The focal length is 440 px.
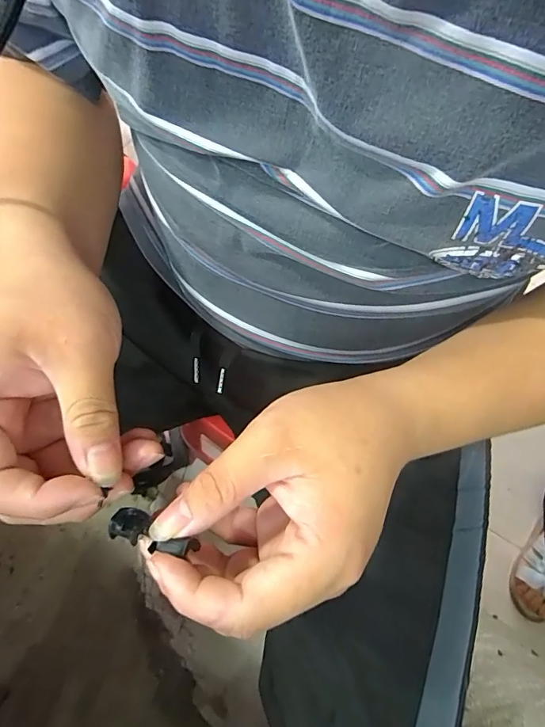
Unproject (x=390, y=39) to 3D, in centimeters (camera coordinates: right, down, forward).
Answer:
(4.6, -12.6, 17.2)

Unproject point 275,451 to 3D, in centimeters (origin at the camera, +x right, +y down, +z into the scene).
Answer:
(0.1, 3.6, 18.3)

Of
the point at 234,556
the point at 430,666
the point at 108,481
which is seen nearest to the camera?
the point at 108,481

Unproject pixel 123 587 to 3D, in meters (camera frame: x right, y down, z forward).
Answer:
(-0.312, 0.468, 0.928)

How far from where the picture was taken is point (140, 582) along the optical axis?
3.024 feet

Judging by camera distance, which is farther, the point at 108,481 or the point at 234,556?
the point at 234,556

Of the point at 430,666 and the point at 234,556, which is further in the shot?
the point at 430,666

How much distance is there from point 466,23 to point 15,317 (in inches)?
8.03

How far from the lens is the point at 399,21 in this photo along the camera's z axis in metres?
0.17

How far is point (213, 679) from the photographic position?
0.88 metres

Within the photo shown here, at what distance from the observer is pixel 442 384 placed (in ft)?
0.72

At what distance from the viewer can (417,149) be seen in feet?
0.62

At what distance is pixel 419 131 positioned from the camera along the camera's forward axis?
18.5 cm

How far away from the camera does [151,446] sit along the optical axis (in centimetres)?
21.0

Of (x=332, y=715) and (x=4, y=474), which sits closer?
(x=4, y=474)

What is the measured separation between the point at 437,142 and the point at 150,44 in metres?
0.14

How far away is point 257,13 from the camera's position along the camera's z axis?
191 millimetres

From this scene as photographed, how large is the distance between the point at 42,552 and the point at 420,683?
87.1 cm

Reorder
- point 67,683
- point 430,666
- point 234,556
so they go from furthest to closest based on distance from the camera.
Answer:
1. point 67,683
2. point 430,666
3. point 234,556

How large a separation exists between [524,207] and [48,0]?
11.00 inches

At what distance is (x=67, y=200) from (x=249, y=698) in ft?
3.24

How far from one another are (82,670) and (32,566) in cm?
23.0

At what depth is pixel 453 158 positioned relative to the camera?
18.4 centimetres
